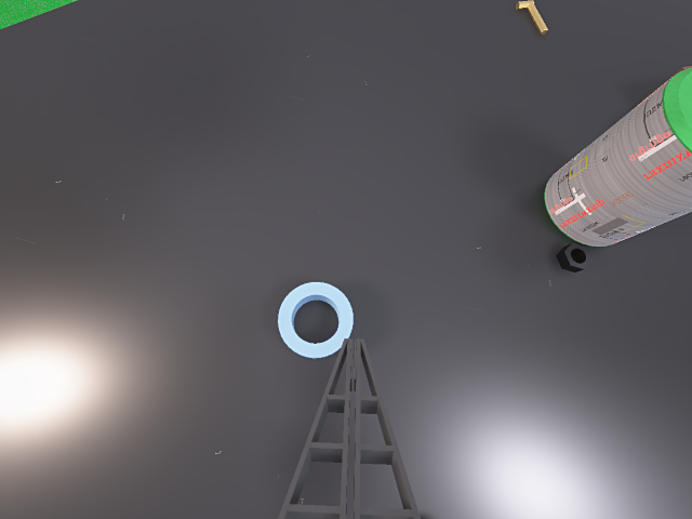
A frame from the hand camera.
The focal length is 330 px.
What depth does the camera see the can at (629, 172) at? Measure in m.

about 0.203 m

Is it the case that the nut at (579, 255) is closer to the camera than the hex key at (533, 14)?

yes

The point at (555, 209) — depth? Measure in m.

about 0.265 m

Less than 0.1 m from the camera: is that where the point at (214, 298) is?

no

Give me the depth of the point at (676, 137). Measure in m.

about 0.176 m

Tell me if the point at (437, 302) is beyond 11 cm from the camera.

yes

